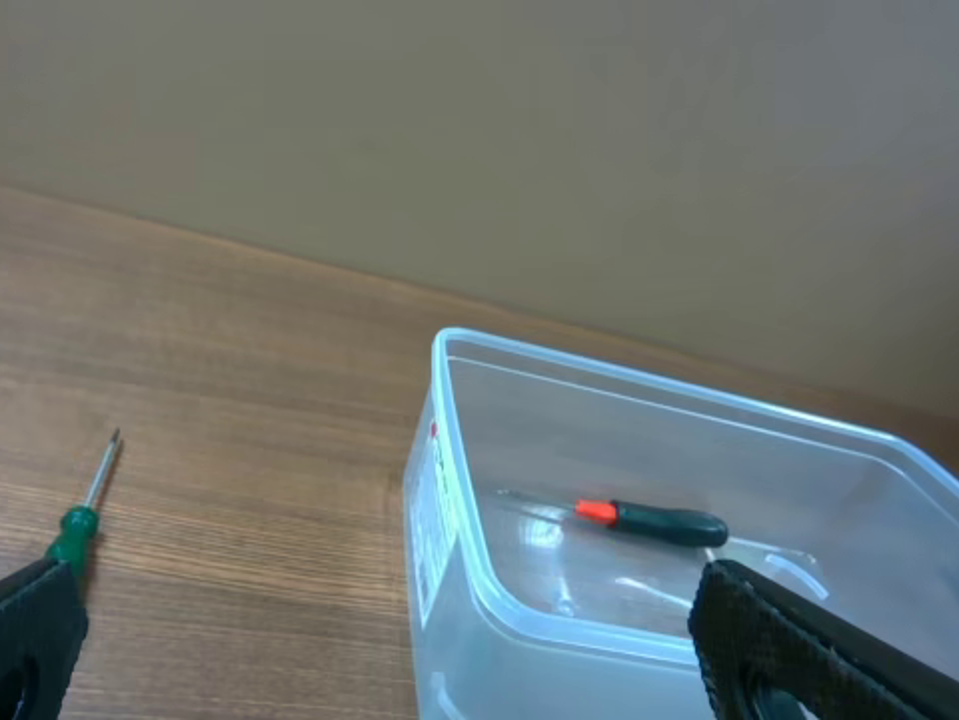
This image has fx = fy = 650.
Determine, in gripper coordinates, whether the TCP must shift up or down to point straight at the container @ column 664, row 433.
down
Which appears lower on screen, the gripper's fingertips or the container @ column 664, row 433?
the gripper's fingertips
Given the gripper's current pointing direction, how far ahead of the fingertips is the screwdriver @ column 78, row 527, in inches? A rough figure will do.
6 inches
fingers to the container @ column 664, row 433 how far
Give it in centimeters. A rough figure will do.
32 centimeters
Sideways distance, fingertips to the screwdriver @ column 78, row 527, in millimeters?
133 millimeters left
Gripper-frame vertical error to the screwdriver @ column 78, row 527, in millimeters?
112 millimeters down
